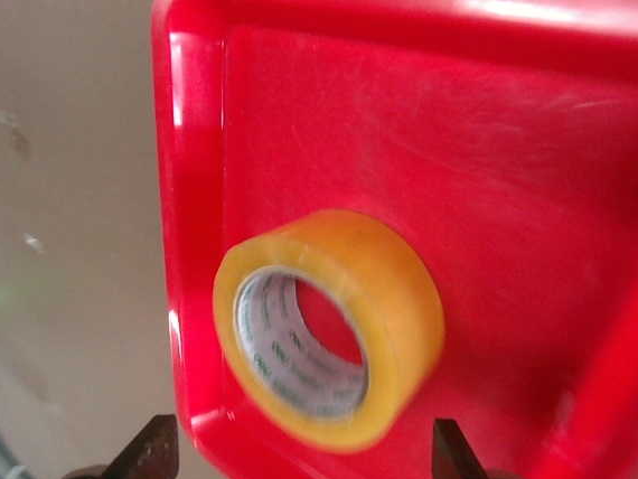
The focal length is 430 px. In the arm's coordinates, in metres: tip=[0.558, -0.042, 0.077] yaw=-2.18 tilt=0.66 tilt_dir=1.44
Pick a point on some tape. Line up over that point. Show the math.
Tape: pixel (357, 325)
Spot straight below the gripper: (357, 379)
Offset right in the picture ≈ 0.002 m
Offset up in the picture ≈ 0.031 m
Picture right, in the arm's axes = (cos(yaw), sin(yaw)) = (cos(-2.18), sin(-2.18)) = (-0.572, -0.820)
Picture up, in the arm's axes = (-sin(yaw), cos(yaw)) = (0.820, -0.572)
Move = offset right · picture right + offset up · picture up = 0.002 · (-0.572, -0.820) + 0.031 · (0.820, -0.572) = (0.024, -0.019) m
Goal = tip + move = (0.558, -0.042) + (0.024, -0.019) = (0.582, -0.061) m
Length of the move = √(0.024² + (-0.019)²) = 0.031 m
Lined up before the move (within 0.02 m)? 0.031 ≥ 0.02, so no
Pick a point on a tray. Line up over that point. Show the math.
Tray: pixel (514, 169)
Spot straight below the gripper: (357, 379)
Offset right in the picture ≈ 0.043 m
Offset up in the picture ≈ 0.090 m
Picture right, in the arm's axes = (cos(yaw), sin(yaw)) = (cos(-2.18), sin(-2.18)) = (-0.572, -0.820)
Picture up, in the arm's axes = (-sin(yaw), cos(yaw)) = (0.820, -0.572)
Move = offset right · picture right + offset up · picture up = 0.043 · (-0.572, -0.820) + 0.090 · (0.820, -0.572) = (0.049, -0.087) m
Goal = tip + move = (0.558, -0.042) + (0.049, -0.087) = (0.607, -0.129) m
Length of the move = √(0.049² + (-0.087)²) = 0.100 m
Lined up before the move (within 0.02 m)? 0.100 ≥ 0.02, so no
